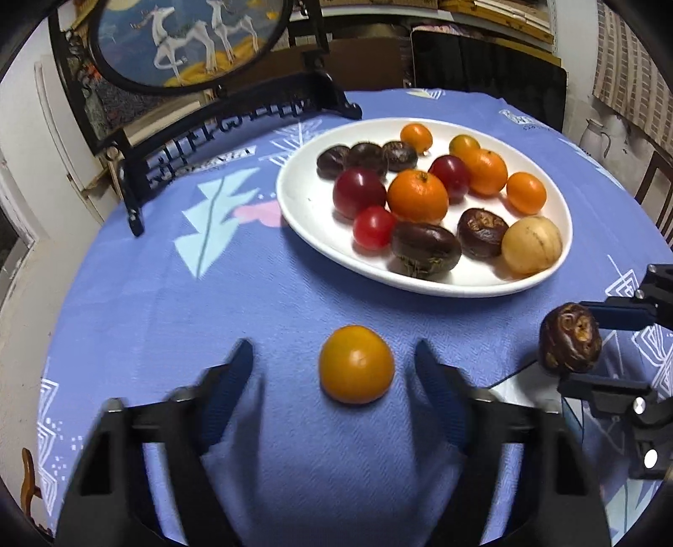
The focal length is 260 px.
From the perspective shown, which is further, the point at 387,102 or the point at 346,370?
the point at 387,102

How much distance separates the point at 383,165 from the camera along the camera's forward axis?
20.6cm

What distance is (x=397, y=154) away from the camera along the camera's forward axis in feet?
0.726

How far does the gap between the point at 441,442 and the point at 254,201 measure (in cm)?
25.1

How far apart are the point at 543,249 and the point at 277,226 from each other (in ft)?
0.646

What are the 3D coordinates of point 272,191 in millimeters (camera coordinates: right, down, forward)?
(-62, -88, 252)

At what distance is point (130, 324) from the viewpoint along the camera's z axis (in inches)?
6.73

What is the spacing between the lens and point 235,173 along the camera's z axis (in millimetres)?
295

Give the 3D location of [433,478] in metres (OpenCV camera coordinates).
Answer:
(0.050, 0.099, 0.091)

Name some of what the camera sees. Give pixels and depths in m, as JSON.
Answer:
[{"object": "yellow-orange fruit", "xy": [356, 364], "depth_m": 0.106}]

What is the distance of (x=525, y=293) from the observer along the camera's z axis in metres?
0.145

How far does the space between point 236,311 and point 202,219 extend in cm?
13.4

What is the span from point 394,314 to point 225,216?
0.614 feet

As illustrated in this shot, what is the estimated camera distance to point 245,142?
0.365 meters

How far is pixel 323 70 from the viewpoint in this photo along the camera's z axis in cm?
33.8

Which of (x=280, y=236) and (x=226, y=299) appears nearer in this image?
(x=226, y=299)

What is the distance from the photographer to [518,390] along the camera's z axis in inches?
4.27

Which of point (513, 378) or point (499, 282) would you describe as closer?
point (513, 378)
